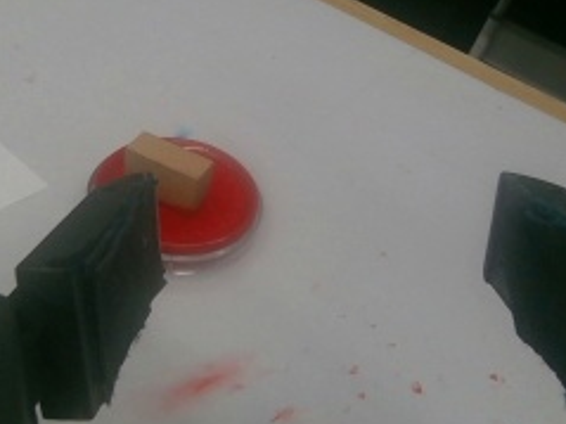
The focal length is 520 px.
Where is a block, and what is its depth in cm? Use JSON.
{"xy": [169, 169], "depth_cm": 21.5}
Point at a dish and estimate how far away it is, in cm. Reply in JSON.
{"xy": [221, 212], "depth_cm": 23.5}
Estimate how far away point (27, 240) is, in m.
0.22
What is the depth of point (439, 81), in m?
0.43
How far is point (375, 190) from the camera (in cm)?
30.2
